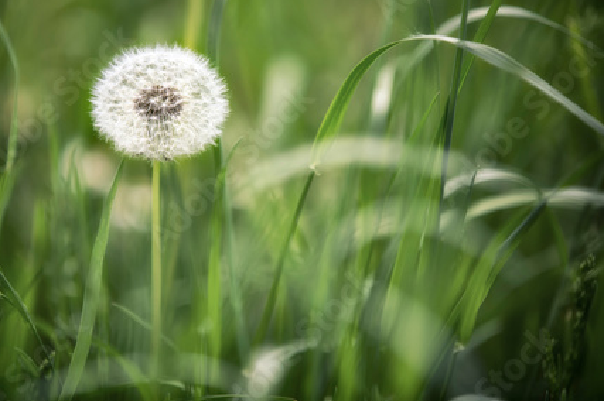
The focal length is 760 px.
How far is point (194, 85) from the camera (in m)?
0.27
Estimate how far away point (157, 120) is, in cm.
25.5
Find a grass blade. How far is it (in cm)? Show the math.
Location: (282, 264)
Endpoints: (256, 345), (311, 170)
Apparent size = √((311 − 256)² + (345 − 170)²) = 183 px
True size ≈ 6.4 cm
Depth = focal length × true size ÷ apparent size = 760 × 6.4 ÷ 183 = 26.6 cm
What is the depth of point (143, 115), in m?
0.26
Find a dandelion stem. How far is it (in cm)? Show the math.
Location: (157, 273)
Endpoints: (154, 374), (157, 160)
Apparent size = √((157 − 154)² + (374 − 160)²) = 214 px
True size ≈ 7.0 cm
Depth = focal length × true size ÷ apparent size = 760 × 7.0 ÷ 214 = 24.9 cm
